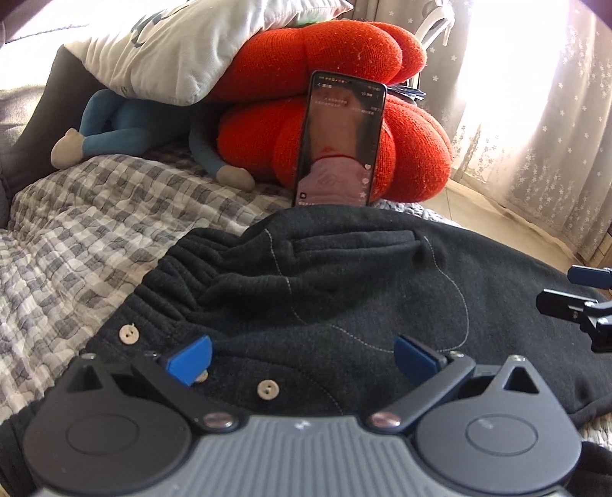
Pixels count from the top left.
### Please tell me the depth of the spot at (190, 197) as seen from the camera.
27.0 centimeters, roughly.

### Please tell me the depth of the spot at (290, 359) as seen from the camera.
15.1 centimeters, roughly.

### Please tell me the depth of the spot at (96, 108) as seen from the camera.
29.5 centimeters, roughly.

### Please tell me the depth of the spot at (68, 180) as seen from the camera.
26.8 centimeters, roughly.

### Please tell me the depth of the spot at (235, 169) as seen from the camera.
31.0 centimeters, roughly.

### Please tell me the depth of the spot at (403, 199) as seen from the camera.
32.9 centimeters, roughly.

